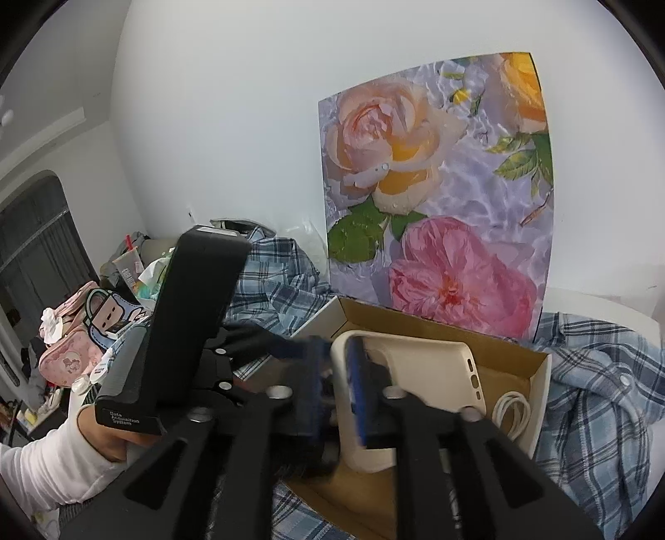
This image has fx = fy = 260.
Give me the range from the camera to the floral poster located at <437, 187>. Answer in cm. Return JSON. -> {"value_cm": 23.9}
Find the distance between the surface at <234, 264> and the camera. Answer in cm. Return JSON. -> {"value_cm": 8.9}
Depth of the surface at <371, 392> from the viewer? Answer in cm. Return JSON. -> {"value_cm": 8.6}
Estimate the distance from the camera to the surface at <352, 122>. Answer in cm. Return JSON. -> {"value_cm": 28.8}
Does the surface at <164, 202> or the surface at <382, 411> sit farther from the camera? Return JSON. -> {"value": "surface at <164, 202>"}
